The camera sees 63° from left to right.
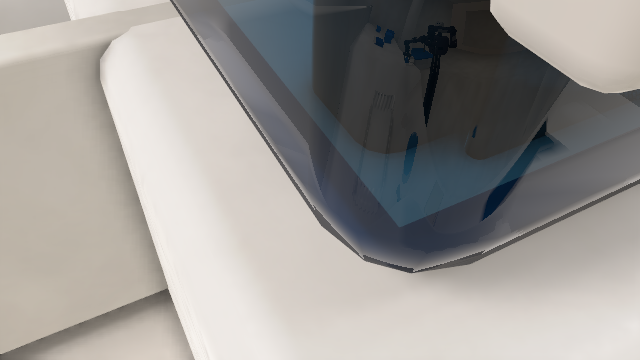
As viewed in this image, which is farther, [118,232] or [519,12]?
[118,232]

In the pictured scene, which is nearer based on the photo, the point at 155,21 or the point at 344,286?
the point at 344,286

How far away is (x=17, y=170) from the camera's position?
0.63m

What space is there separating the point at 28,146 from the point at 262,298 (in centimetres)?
42.0

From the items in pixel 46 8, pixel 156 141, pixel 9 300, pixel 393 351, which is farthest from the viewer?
pixel 46 8

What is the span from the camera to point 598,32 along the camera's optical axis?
0.09m

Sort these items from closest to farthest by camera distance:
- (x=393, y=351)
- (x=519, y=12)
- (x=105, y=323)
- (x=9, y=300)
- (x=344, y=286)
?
1. (x=519, y=12)
2. (x=393, y=351)
3. (x=344, y=286)
4. (x=9, y=300)
5. (x=105, y=323)

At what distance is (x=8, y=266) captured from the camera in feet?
2.35

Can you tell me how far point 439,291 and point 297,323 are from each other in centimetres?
10.1

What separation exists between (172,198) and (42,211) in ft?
1.16

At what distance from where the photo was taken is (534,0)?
3.79 inches

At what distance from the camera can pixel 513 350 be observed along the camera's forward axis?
33.0 centimetres

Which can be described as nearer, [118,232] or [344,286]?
[344,286]

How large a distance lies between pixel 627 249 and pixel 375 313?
0.662 feet

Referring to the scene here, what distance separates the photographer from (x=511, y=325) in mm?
342

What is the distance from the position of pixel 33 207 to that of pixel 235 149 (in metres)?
0.38

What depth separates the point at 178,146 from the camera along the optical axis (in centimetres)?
45.8

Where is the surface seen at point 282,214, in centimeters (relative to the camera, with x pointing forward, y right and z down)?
(40.2, -2.9, 2.7)

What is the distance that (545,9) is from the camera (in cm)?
9.5

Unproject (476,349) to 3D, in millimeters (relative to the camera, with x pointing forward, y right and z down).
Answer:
(329, 99, 108)

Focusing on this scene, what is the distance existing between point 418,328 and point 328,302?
6.1 cm

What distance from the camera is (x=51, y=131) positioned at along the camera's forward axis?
2.020ft

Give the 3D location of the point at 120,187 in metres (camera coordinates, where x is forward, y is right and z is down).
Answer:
(0.720, -0.277, 0.010)
